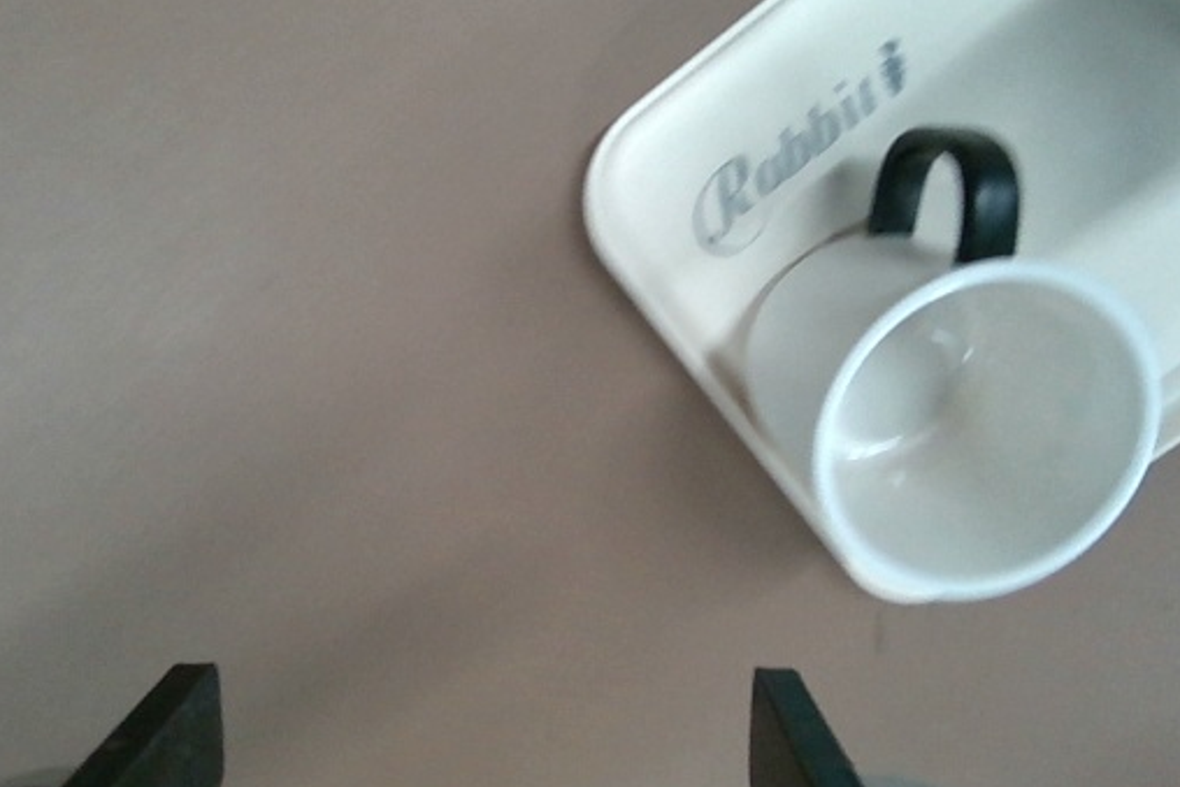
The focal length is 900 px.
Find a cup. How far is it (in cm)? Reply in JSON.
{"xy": [960, 402], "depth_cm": 32.5}
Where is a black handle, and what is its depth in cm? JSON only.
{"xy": [990, 186], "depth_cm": 23.2}
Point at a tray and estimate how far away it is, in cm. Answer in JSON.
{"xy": [1023, 1], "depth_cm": 29.0}
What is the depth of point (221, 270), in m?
0.302
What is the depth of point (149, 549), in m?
0.331
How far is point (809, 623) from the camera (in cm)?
35.8
